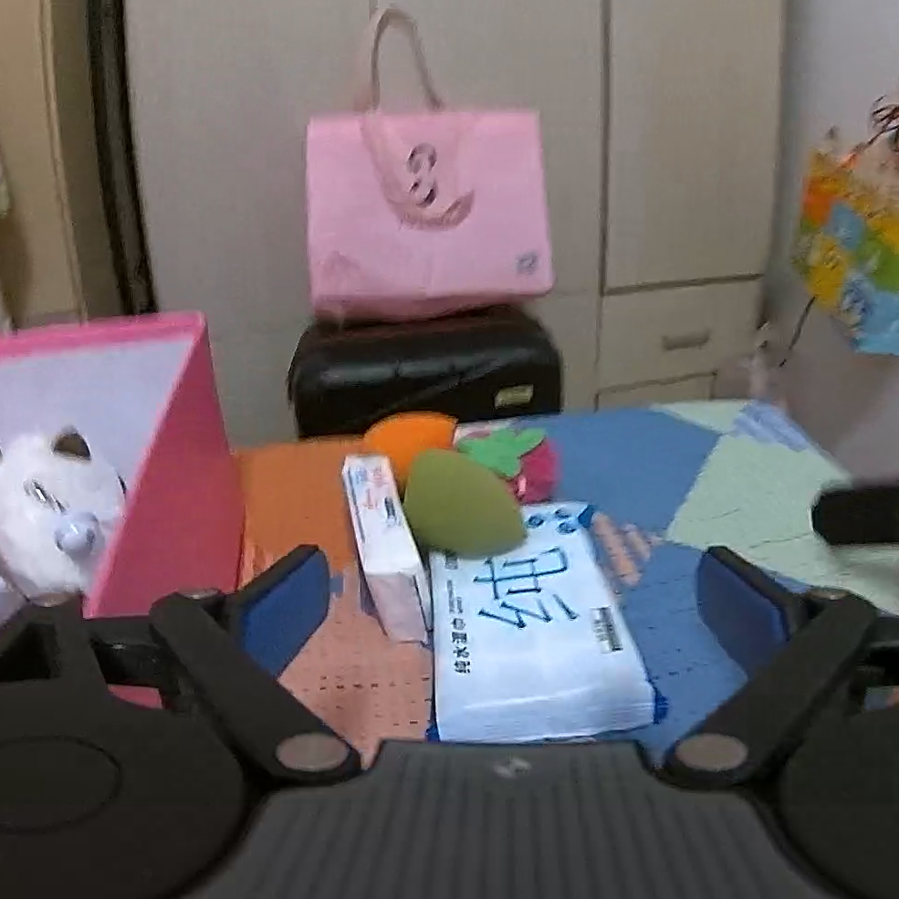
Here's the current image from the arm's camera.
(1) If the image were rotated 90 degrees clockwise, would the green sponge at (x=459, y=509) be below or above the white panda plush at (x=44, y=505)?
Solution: below
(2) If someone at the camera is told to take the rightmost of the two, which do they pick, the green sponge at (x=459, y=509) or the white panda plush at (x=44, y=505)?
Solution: the green sponge
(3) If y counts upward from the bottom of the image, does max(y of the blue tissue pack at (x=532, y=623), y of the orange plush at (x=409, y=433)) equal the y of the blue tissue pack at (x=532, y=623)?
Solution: no
